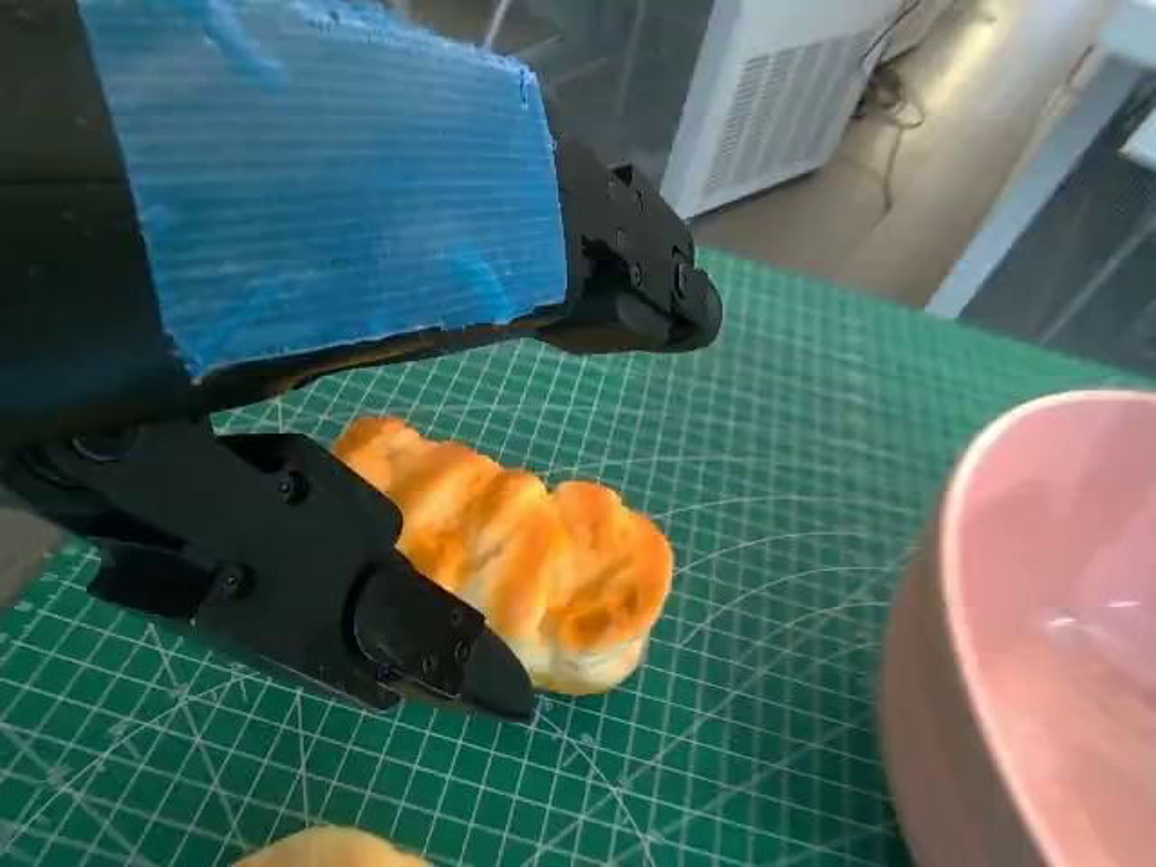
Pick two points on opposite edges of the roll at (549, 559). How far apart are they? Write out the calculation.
Actual span ≈ 9.0 cm
Edges: (429, 439), (644, 654)
Apparent span = √((644 − 429)² + (654 − 439)²) = 304 px
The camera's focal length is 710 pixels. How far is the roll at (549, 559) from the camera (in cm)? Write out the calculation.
Depth = focal length × actual span ÷ apparent span = 710 × 9.0 ÷ 304 = 21.0 cm
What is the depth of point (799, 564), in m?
0.26
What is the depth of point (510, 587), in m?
0.19
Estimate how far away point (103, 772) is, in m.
0.18
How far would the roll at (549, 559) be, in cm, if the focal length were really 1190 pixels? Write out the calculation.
Depth = focal length × actual span ÷ apparent span = 1190 × 9.0 ÷ 304 = 35.2 cm
